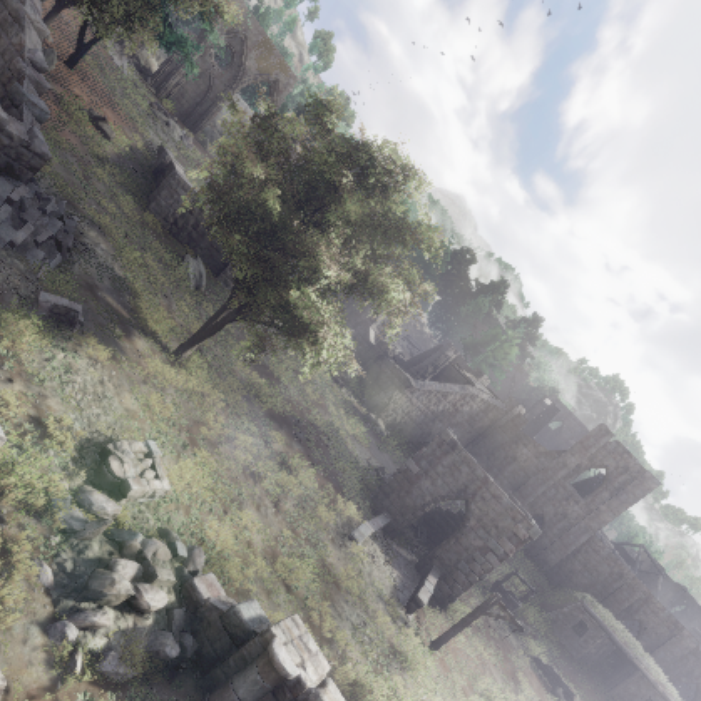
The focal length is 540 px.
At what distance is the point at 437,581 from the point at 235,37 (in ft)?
146

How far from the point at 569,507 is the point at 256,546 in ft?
110

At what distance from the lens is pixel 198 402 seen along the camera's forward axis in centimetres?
1790

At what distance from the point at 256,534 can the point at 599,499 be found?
3419 cm

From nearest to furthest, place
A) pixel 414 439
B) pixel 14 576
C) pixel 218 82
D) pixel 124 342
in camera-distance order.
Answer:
pixel 14 576 → pixel 124 342 → pixel 414 439 → pixel 218 82

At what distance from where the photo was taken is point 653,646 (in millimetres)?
37684

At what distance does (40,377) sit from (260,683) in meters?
8.31

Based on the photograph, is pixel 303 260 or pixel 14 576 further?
pixel 303 260

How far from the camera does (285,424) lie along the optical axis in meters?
22.0

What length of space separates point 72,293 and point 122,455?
605 centimetres

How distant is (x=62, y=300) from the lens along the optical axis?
14020 mm

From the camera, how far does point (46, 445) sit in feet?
35.0

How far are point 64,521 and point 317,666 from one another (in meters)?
5.59

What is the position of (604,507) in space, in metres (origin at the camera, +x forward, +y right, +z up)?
(40.20, 19.24, -12.11)

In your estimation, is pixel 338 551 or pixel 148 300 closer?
pixel 338 551

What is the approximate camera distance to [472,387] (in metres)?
41.5

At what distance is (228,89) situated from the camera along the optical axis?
157 ft

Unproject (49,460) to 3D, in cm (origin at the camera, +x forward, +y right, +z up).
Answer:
(1045, -614, -228)

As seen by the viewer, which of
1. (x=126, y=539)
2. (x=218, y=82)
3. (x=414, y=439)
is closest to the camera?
(x=126, y=539)

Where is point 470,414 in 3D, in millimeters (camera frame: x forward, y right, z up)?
(41937, 9358, -5195)

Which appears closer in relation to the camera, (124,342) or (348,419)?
(124,342)

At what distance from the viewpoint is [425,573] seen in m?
23.4

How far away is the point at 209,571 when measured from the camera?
12.0 meters
